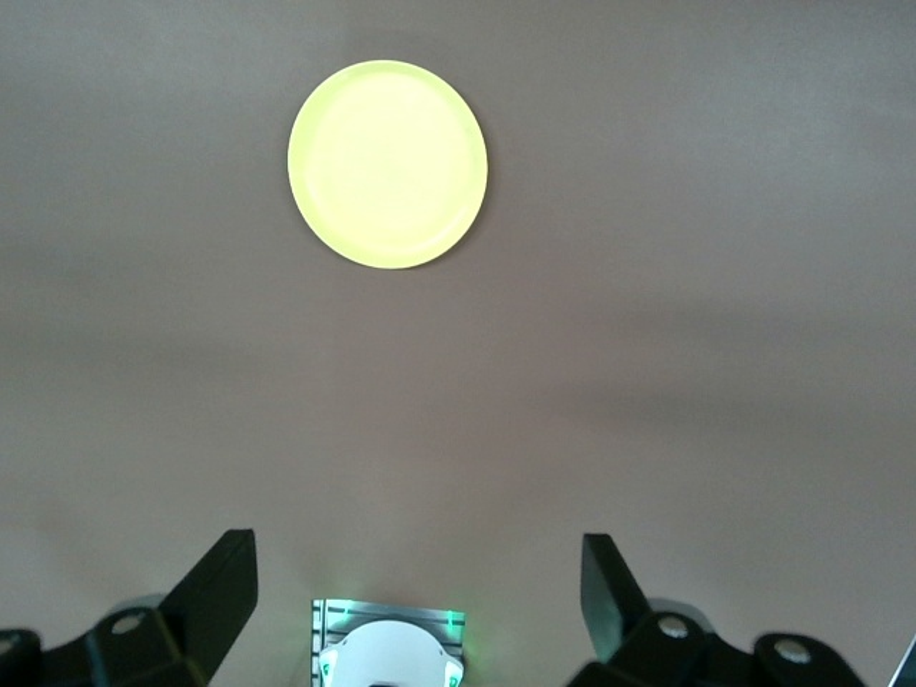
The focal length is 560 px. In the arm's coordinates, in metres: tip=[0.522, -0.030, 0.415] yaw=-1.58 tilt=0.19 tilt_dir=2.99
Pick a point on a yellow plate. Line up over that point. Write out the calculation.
Yellow plate: at (387, 161)
Spot straight below the gripper: (457, 281)
Error right in the image: about -0.065 m
Error up in the image: about 0.116 m
Image right, in the arm's axes = (cos(yaw), sin(yaw)) = (cos(-1.58), sin(-1.58)) = (-0.009, -1.000)
Image up, in the arm's axes = (-sin(yaw), cos(yaw)) = (1.000, -0.009)
Move = error right * image right + error up * image up = -0.065 * (-0.009, -1.000) + 0.116 * (1.000, -0.009) = (0.117, 0.064) m
Goal = tip + move = (0.522, -0.030) + (0.117, 0.064) = (0.639, 0.034) m
Length of the move = sqrt(0.117^2 + 0.064^2) = 0.133 m
Lined up before the move (within 0.02 m)? 0.133 >= 0.02, so no
